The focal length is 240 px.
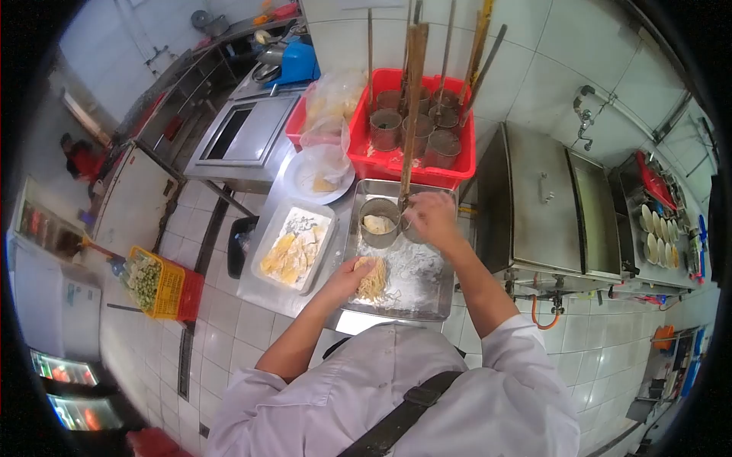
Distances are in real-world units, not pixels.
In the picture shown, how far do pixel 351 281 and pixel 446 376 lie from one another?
0.264m

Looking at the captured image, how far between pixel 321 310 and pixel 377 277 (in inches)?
5.36

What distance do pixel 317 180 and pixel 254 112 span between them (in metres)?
0.555

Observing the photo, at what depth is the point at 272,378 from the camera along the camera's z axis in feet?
1.067

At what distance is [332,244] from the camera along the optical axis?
0.648 meters

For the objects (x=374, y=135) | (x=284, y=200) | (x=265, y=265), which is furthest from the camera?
(x=374, y=135)

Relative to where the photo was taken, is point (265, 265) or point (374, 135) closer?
point (265, 265)

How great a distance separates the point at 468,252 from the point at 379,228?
0.274 m

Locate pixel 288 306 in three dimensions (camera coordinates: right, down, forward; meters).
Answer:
(-0.214, 0.212, 0.581)

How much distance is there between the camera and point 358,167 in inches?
26.69

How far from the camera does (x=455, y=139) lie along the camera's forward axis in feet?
2.076

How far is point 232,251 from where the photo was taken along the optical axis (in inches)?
44.95

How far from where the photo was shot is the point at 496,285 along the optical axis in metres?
0.384

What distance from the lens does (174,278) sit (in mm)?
1181

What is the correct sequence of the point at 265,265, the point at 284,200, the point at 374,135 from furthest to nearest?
the point at 374,135
the point at 284,200
the point at 265,265

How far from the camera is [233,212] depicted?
66.80 inches

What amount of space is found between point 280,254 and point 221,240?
138.4 cm

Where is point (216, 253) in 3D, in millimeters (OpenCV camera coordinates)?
(-1194, 199, 1569)

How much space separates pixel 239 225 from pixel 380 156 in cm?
89.7

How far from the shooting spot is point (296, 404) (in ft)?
0.653

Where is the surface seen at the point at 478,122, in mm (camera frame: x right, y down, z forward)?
(504, -480, 910)

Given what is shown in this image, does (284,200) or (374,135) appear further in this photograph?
(374,135)
